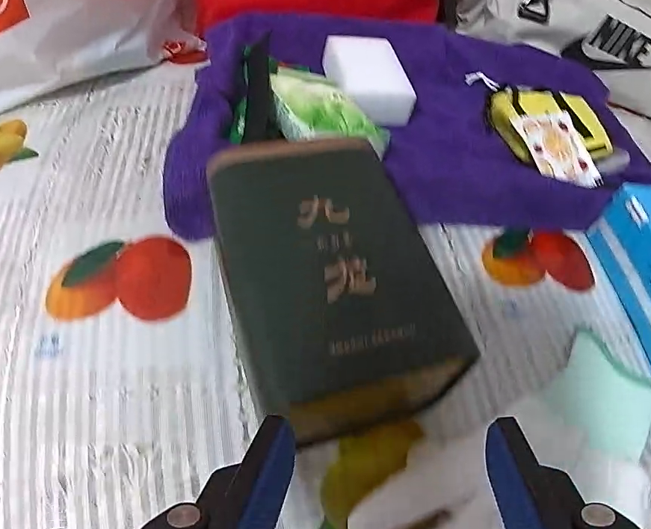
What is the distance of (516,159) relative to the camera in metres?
0.32

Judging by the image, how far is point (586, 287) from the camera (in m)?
0.26

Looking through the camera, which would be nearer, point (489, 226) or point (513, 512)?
point (513, 512)

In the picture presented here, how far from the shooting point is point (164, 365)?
0.654ft

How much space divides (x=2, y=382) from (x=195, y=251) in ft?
0.41

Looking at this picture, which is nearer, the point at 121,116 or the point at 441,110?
the point at 121,116

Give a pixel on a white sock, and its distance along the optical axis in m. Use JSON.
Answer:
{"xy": [454, 489], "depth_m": 0.163}

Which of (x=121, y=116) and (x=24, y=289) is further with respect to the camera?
(x=121, y=116)

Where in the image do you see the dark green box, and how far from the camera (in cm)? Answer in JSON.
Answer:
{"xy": [338, 285], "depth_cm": 16.0}

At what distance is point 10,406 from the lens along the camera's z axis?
175mm

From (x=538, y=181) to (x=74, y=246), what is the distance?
0.27 m

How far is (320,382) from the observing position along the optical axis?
0.14 m

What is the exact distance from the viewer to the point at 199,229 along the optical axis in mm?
238

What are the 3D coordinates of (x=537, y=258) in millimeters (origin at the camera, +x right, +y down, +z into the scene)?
(132, -6, 267)

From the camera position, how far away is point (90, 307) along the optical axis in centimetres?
21.3

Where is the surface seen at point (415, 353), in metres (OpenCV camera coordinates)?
(0.030, 0.029, 0.148)

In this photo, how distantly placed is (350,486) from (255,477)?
0.336 ft

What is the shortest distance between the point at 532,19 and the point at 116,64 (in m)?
0.38

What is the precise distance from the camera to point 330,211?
18.0 centimetres
